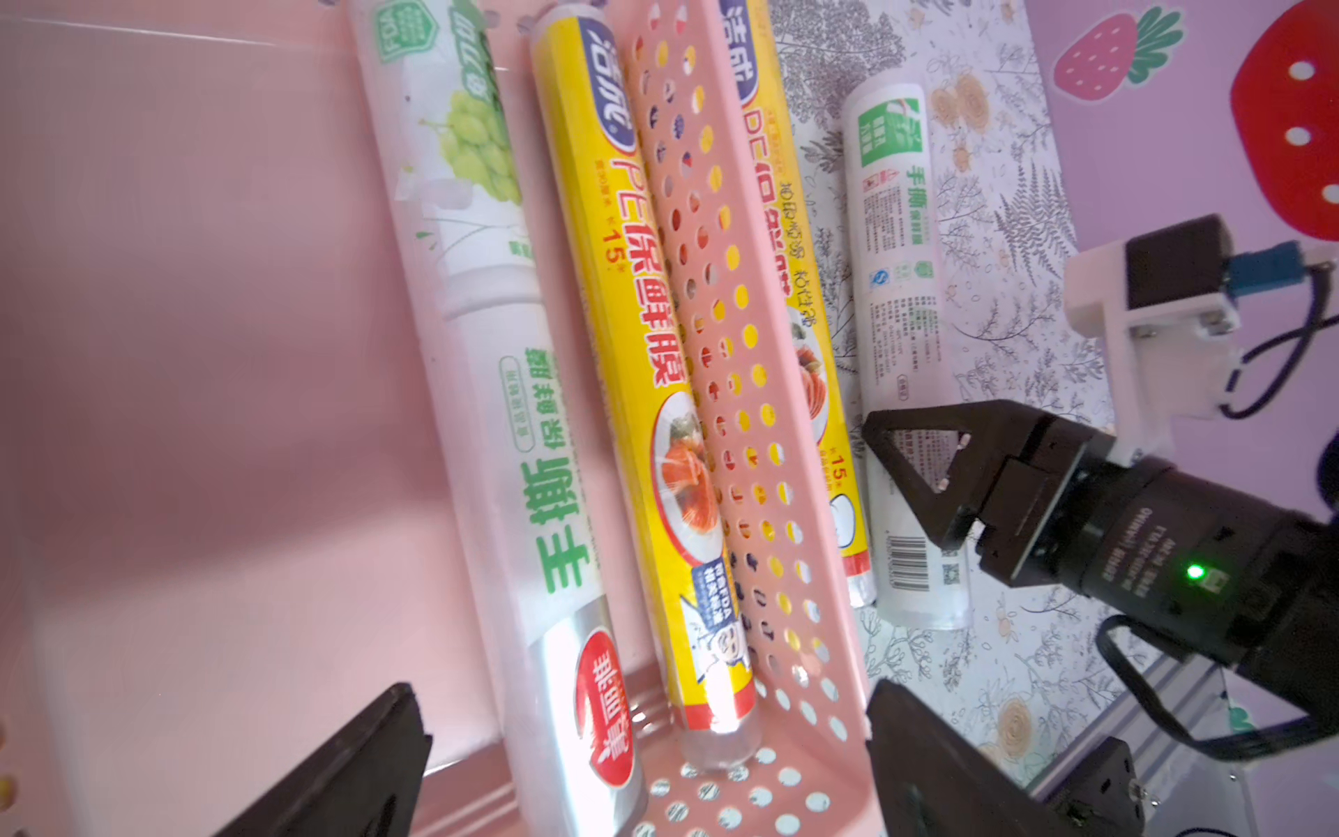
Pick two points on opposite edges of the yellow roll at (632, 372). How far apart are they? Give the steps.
Real size ≈ 3.7 cm
Endpoints: (600, 379), (685, 361)
Apparent size = √((685 − 600)² + (379 − 361)²) = 87 px
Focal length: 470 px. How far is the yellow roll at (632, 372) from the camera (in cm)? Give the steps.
Depth = focal length × real size ÷ apparent size = 470 × 3.7 ÷ 87 = 20.0 cm
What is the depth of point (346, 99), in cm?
19.0
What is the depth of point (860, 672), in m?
0.17
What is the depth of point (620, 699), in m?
0.18
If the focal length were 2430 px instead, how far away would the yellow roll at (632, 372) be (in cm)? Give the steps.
Depth = focal length × real size ÷ apparent size = 2430 × 3.7 ÷ 87 = 103.3 cm
